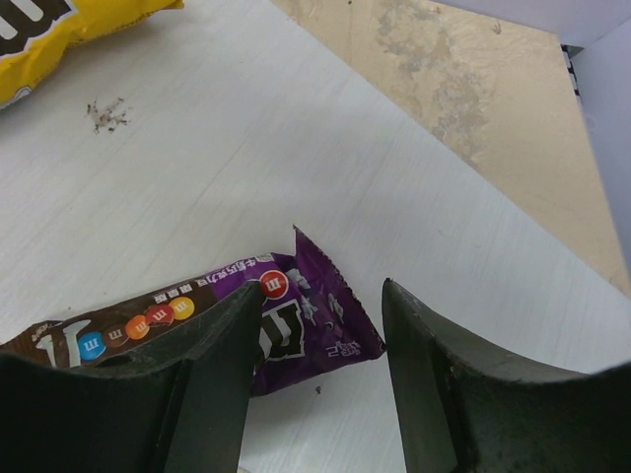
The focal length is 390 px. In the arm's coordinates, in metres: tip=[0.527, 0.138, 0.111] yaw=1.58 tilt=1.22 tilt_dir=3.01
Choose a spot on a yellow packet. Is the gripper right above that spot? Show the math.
Yellow packet: at (37, 29)
Spot straight below the gripper: (310, 293)
Gap right in the image ≈ -0.107 m
Gap up in the image ≈ 0.083 m
Image right, in the arm's axes = (cos(yaw), sin(yaw)) = (cos(1.58), sin(1.58)) = (-0.009, 1.000)
Image up, in the arm's axes = (-sin(yaw), cos(yaw)) = (-1.000, -0.009)
Move = gap right * image right + gap up * image up = -0.107 * (-0.009, 1.000) + 0.083 * (-1.000, -0.009) = (-0.082, -0.108) m
Target = tip + move = (0.527, 0.138) + (-0.082, -0.108) = (0.445, 0.030) m
Distance to move = sqrt((-0.082)^2 + (-0.108)^2) = 0.136 m
Lined up (within 0.02 m)? 0.136 >= 0.02, so no
